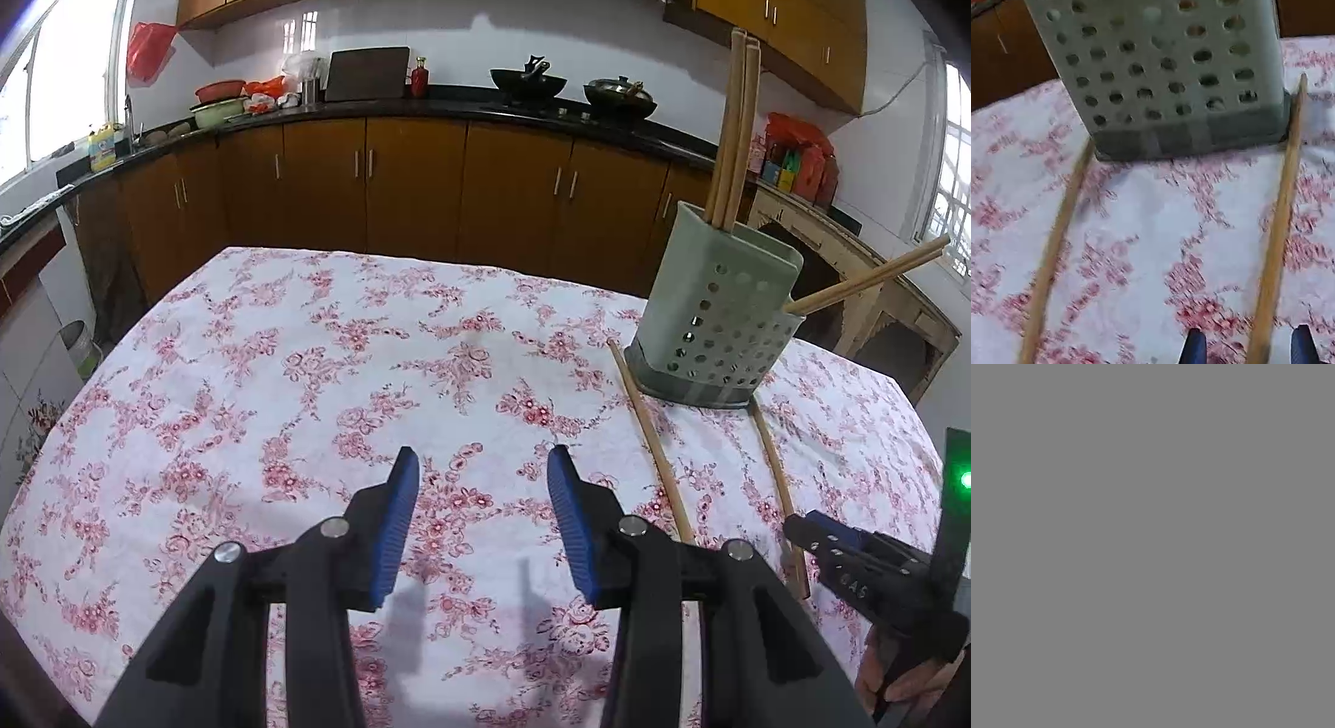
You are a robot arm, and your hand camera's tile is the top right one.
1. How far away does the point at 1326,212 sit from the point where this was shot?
Depth: 0.158 m.
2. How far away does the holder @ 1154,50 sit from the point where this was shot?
Depth: 0.184 m.
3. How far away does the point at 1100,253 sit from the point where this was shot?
Depth: 0.189 m.
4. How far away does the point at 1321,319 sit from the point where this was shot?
Depth: 0.121 m.
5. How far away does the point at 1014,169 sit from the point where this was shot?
Depth: 0.297 m.
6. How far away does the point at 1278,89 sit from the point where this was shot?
Depth: 0.193 m.
